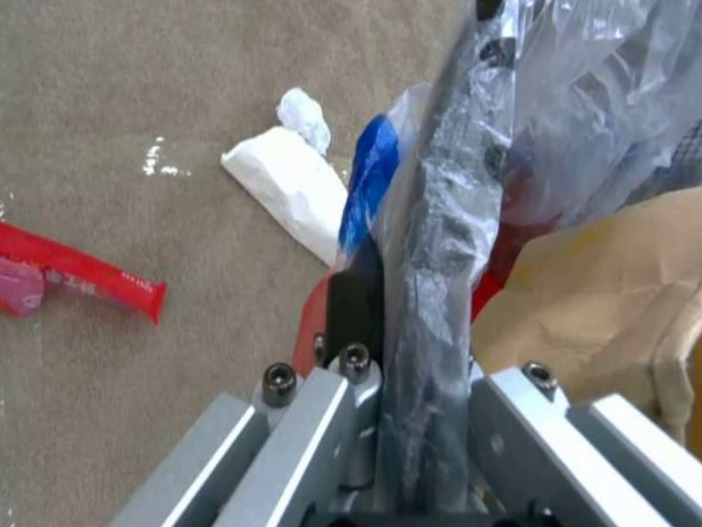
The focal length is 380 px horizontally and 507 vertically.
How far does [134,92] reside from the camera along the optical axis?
0.477 m

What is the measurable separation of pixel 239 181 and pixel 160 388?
222mm

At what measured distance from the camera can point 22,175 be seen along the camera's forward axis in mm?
388

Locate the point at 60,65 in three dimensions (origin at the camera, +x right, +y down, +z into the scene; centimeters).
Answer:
(-34.4, -17.5, 43.9)

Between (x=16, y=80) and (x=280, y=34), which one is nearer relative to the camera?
(x=16, y=80)

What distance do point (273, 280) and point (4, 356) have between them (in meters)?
0.272

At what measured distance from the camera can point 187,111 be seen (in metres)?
0.507

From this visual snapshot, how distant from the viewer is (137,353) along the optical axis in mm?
395

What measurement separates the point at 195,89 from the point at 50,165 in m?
0.193

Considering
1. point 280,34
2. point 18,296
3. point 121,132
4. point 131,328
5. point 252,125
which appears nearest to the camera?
point 18,296

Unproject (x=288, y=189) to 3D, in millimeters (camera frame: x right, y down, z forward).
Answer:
(-84, -75, 507)

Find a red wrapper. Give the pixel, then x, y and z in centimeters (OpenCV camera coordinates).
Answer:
(67, 269), at (-27.2, 0.4, 35.7)

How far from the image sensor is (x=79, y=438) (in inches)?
13.87

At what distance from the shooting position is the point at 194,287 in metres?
0.444

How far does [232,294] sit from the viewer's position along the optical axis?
18.31 inches

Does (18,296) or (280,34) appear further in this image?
(280,34)

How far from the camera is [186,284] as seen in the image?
17.35 inches

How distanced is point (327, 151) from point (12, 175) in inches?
15.73
